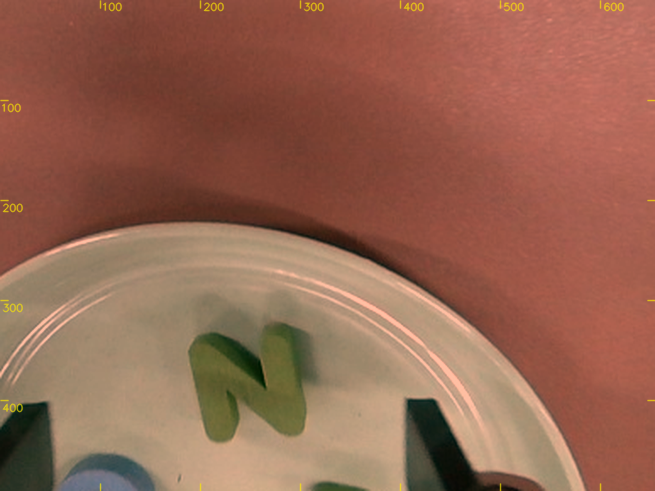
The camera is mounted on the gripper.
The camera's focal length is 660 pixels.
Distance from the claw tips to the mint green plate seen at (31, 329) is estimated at 6.5 centimetres.
